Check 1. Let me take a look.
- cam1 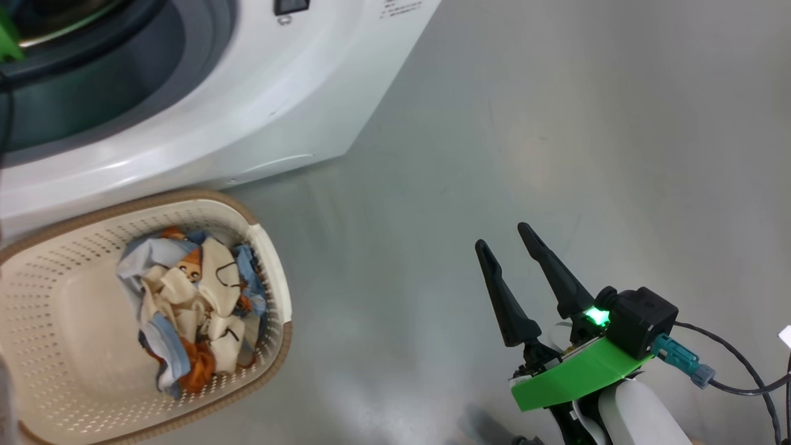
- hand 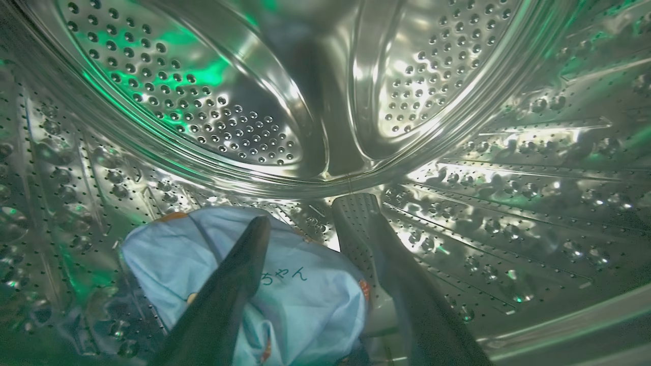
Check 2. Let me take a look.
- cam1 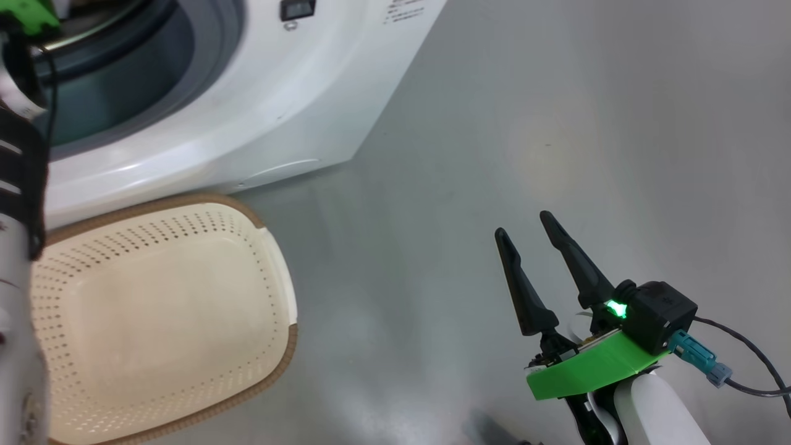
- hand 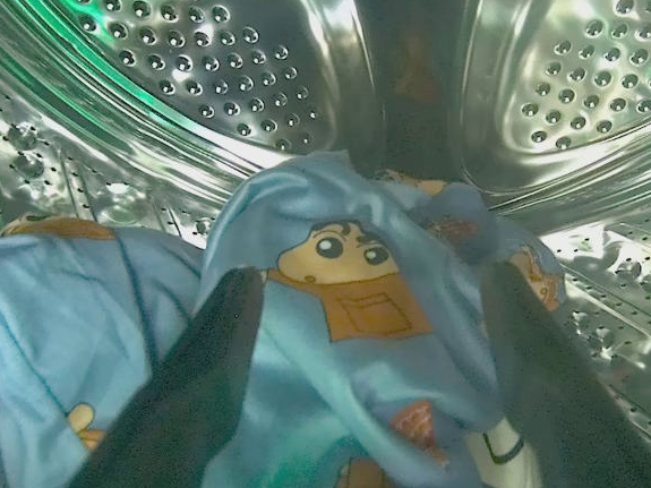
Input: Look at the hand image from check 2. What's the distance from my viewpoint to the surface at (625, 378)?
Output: 267 millimeters or so.
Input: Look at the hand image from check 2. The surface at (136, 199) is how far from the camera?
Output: 346 millimeters or so.
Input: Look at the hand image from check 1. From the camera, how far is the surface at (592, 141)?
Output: 195 millimeters, roughly.
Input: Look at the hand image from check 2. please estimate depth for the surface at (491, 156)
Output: Estimated at 319 millimeters.
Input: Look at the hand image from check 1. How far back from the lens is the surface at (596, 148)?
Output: Close to 192 millimeters.
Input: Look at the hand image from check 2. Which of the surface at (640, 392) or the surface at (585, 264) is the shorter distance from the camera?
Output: The surface at (640, 392) is in front.
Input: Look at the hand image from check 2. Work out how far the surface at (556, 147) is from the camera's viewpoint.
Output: Close to 305 millimeters.
